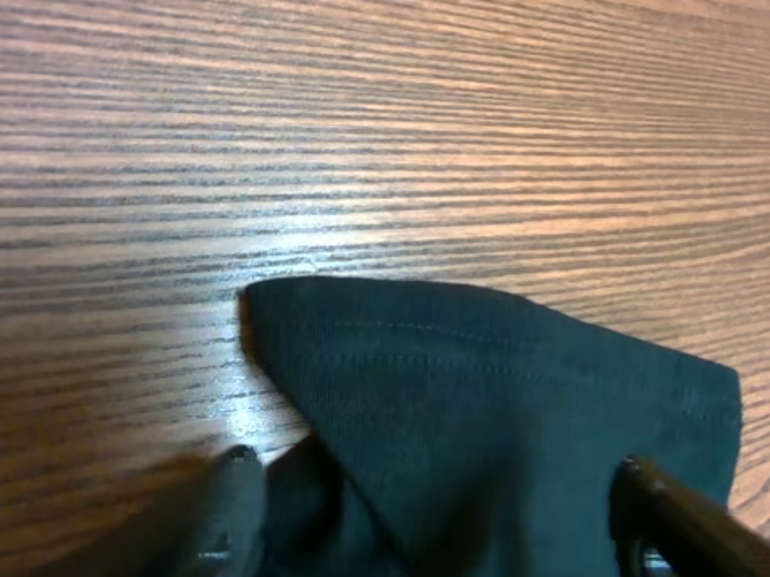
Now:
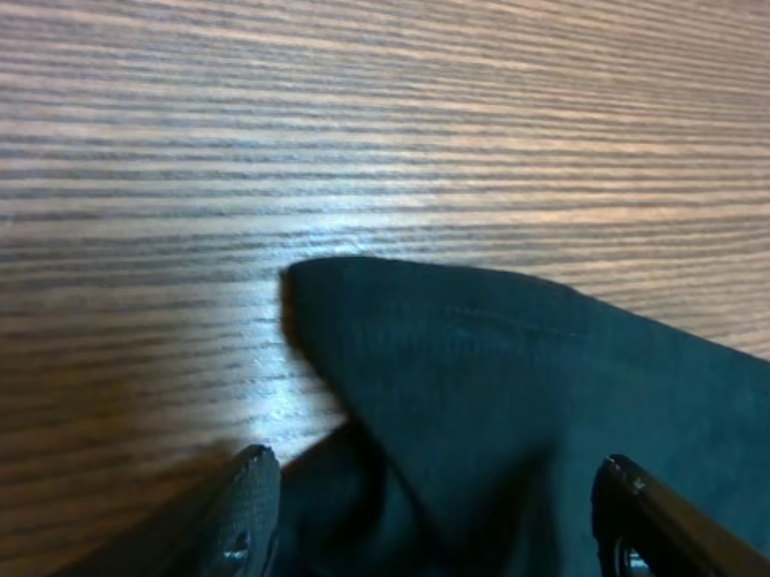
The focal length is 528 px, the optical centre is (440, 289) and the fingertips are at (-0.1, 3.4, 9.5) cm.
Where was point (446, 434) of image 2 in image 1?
[406, 444]
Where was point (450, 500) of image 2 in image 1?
[407, 508]
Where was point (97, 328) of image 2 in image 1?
[54, 354]
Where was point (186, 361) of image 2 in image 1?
[146, 382]
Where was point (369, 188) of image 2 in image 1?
[325, 207]
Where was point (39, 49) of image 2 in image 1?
out of view
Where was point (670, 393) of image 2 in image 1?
[621, 396]
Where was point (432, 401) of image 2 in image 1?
[388, 414]
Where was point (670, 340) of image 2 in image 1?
[619, 345]
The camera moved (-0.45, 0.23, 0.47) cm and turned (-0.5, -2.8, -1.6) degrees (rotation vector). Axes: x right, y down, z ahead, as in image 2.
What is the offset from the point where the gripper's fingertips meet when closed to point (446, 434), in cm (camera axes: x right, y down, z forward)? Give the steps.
Same point in image 1: (406, 444)
Lens distortion: small
With the camera's turn undone = (406, 444) rotated by (0.5, 2.8, 1.6) degrees = (428, 438)
Disparity in x = 428 - 446 = -18 px
Pixels from centre = 428 - 440 = -12 px
Depth = (focal length * move right - pixels from centre * move ahead) / disparity = (528 * (-0.45) - (-12) * 0.47) / (-18) = (-237.6 - (-5.64)) / (-18) = -231.96 / (-18) = 12.9 cm
Right of the camera = (x - centre x) * depth / focal length = (446 - 440) * 12.9 / 528 = 0.1 cm
Down from the camera = (y - centre y) * depth / focal length = (434 - 289) * 12.9 / 528 = 3.5 cm
Offset = (right, down, depth) - fingertips = (0.1, 3.5, 12.9) - (-0.1, 3.4, 9.5) = (0.2, 0.1, 3.4) cm
Would the fingertips close on that exact spot? no
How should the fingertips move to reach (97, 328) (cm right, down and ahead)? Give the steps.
Same point in image 1: (54, 354)
Lens distortion: small
With the camera's turn undone = (54, 354) rotated by (0.5, 2.8, 1.6) degrees = (91, 337)
Disparity in y = 337 - 328 = 9 px, too small to triangulate
Estimated depth: about 10.1 cm
Right of the camera = (x - centre x) * depth / focal length = (97 - 440) * 10.1 / 528 = -6.6 cm
Down from the camera = (y - centre y) * depth / focal length = (328 - 289) * 10.1 / 528 = 0.7 cm
Offset = (right, down, depth) - fingertips = (-6.6, 0.7, 10.1) - (-0.1, 3.4, 9.5) = (-6.5, -2.7, 0.6) cm
Would the fingertips close on that exact spot? no
